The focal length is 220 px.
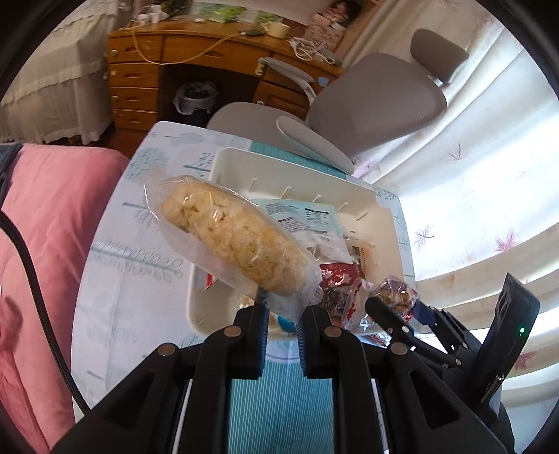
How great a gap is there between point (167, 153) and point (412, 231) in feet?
1.969

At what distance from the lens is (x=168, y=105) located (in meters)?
0.964

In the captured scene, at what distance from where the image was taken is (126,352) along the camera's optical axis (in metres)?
0.202

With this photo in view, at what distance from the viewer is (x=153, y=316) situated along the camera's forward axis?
0.783 ft

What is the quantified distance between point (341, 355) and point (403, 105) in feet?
2.060

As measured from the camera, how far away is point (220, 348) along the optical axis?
0.226 ft

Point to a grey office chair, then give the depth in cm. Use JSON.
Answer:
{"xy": [377, 101], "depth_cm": 50.7}

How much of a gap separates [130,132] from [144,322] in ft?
4.305

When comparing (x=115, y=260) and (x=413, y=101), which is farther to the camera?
(x=413, y=101)

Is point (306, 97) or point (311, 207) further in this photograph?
point (306, 97)

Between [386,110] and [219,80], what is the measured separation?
1130 mm

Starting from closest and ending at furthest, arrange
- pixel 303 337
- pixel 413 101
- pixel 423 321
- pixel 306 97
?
pixel 303 337
pixel 423 321
pixel 413 101
pixel 306 97

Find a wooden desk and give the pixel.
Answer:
[195,50]

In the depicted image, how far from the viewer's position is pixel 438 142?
1.114ft

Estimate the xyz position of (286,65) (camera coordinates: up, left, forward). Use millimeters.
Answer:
(693, -31, 670)

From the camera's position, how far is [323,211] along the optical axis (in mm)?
364

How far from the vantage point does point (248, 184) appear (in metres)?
0.351

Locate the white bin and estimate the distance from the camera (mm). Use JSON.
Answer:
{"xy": [304, 181], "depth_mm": 345}

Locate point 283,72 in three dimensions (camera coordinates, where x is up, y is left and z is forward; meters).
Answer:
(0.676, -0.021, 0.697)

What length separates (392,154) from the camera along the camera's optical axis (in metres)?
0.546
